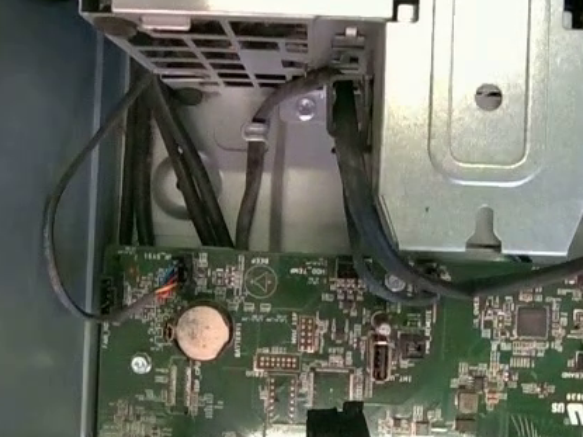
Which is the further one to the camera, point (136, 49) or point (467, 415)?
point (467, 415)

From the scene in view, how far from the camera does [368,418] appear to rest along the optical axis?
0.210 metres

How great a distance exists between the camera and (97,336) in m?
0.214

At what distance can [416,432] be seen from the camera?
0.687 feet

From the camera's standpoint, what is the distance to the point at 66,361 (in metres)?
0.193

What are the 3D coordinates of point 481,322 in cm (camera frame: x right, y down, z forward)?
(7.1, 3.9, 20.8)

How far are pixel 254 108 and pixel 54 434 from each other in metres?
0.138

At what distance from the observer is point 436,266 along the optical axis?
20.7 centimetres

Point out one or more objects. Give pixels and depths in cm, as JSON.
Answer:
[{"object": "round coin battery", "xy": [201, 332], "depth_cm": 20.6}, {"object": "silver drive cage", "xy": [476, 70], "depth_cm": 12.5}]

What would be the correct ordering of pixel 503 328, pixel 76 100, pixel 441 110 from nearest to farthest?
pixel 441 110, pixel 76 100, pixel 503 328

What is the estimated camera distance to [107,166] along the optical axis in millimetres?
216

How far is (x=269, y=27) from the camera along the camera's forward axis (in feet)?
0.456

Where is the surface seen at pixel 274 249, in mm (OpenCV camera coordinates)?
(-7, 12, 224)

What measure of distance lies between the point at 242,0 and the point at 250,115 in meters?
0.097

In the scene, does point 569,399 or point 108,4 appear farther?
point 569,399

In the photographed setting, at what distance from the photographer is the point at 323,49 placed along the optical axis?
0.509 ft

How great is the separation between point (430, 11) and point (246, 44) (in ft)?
0.178

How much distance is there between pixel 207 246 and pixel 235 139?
4.5 cm
